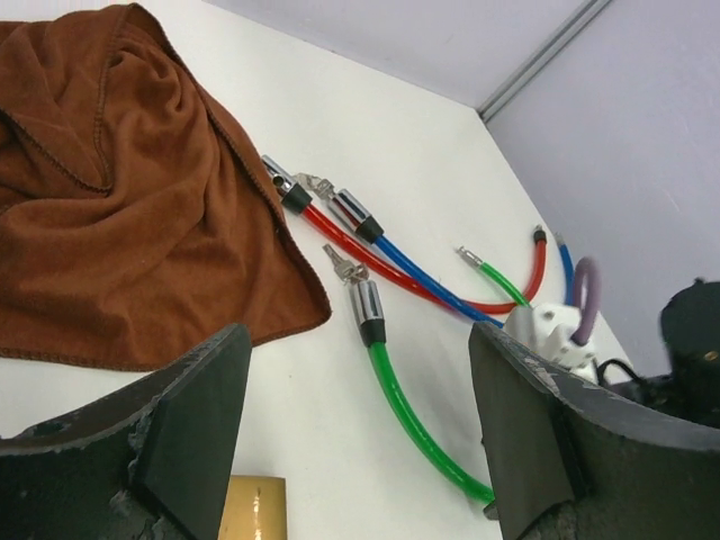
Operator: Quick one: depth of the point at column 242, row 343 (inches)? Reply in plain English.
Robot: The point at column 242, row 343 sits 5.4in from the camera.
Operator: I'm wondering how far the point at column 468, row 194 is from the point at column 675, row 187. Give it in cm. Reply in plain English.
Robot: The straight-line distance between the point at column 675, row 187 and the point at column 468, row 194 is 34.4cm.
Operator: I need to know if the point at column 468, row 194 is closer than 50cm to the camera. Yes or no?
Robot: No.
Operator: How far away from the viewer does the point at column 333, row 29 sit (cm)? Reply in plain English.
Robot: The point at column 333, row 29 sits 70.9cm from the camera.
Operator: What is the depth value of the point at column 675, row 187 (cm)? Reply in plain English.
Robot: The distance between the lens and the point at column 675, row 187 is 75.7cm.
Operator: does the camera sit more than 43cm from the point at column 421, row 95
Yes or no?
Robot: Yes.
